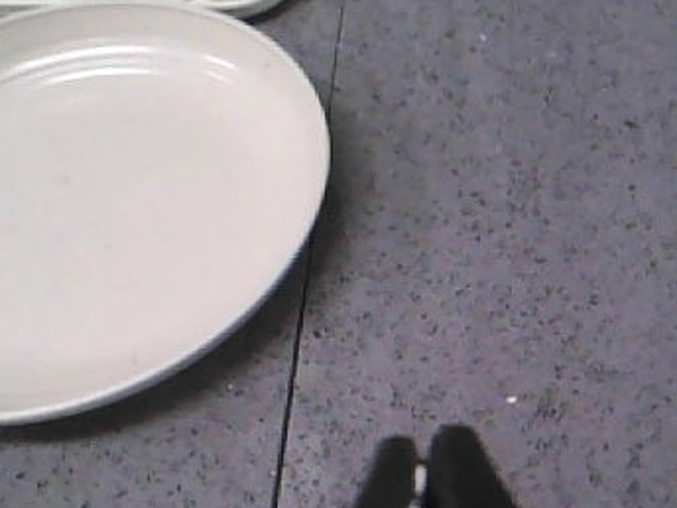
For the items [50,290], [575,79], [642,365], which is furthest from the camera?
[575,79]

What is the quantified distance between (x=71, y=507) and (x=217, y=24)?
199 mm

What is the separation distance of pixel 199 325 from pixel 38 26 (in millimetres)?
179

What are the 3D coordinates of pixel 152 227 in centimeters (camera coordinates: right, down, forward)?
(-6.9, -1.0, 37.0)

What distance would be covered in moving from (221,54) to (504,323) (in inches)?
6.77

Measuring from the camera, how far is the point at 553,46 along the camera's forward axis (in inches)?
15.88

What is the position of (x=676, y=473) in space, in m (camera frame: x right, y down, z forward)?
(0.100, 0.065, 0.279)

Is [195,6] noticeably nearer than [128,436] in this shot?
No

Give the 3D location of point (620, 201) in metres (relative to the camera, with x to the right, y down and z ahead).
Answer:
(0.104, -0.019, 0.346)

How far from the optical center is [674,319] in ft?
1.021

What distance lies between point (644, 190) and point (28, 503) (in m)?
0.233

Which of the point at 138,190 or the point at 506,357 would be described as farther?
the point at 138,190

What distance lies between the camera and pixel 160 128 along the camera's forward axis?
40.3 cm

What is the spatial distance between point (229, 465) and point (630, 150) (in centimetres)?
18.8

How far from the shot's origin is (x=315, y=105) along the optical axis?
36.3 cm

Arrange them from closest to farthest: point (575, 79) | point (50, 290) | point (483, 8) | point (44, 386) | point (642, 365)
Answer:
point (642, 365) → point (44, 386) → point (50, 290) → point (575, 79) → point (483, 8)

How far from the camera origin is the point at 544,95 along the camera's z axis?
0.386m

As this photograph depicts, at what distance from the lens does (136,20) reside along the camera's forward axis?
430 mm

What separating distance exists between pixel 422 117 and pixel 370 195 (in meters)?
0.045

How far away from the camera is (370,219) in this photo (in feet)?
1.180

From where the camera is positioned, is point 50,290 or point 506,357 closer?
point 506,357

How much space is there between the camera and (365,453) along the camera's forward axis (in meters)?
0.301

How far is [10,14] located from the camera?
46.5 centimetres
